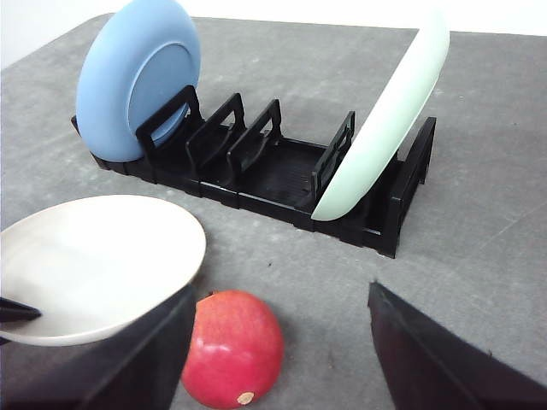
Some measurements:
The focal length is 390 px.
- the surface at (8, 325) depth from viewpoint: 0.30m
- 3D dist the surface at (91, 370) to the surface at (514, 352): 0.31m
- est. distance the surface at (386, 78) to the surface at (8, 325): 0.53m
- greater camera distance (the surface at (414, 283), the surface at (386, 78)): The surface at (386, 78)
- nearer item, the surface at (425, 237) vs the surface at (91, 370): The surface at (91, 370)
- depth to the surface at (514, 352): 0.29m
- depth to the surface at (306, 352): 0.31m
